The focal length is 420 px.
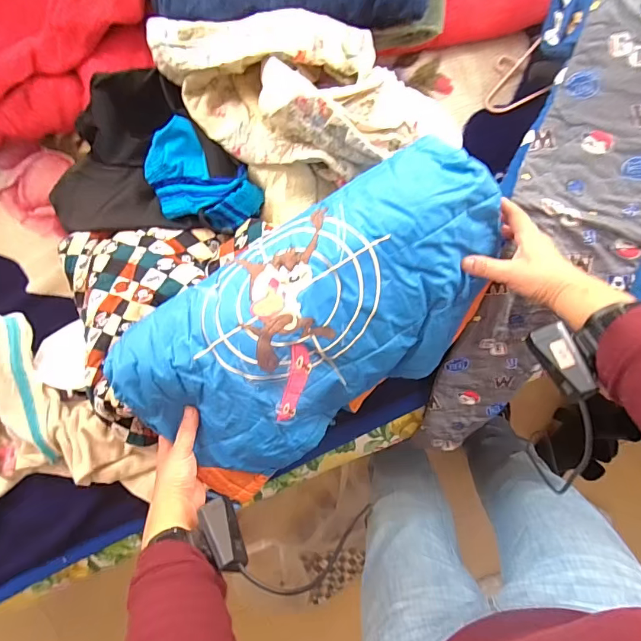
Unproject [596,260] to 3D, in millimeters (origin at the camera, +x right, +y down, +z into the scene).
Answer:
(342, -74, 519)

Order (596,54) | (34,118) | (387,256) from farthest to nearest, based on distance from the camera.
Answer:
(34,118) > (596,54) > (387,256)

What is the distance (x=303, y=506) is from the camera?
3.760 feet

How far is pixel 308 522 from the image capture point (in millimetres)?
1196

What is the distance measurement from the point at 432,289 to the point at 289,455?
27.7 centimetres

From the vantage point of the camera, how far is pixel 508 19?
567 mm

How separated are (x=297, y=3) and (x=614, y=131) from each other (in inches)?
15.92

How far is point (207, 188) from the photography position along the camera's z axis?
56.5 centimetres

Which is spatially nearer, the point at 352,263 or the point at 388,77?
the point at 352,263

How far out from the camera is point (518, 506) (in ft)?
2.24

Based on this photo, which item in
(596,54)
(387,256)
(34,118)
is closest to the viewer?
(387,256)

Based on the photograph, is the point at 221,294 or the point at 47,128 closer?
the point at 221,294

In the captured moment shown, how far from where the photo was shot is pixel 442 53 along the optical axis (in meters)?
0.60

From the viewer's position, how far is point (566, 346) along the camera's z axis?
37.5cm

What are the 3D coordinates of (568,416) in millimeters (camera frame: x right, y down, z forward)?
(665, 258, 1123)

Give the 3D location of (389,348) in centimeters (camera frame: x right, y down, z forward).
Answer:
(8.0, 3.3, 48.5)

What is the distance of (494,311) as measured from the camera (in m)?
0.54

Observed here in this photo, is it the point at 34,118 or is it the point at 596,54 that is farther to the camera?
the point at 34,118

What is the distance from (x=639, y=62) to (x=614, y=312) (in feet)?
1.04

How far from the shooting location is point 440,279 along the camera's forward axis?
44.9 cm

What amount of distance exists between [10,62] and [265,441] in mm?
551

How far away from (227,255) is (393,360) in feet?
0.86

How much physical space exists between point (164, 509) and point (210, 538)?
0.07 m
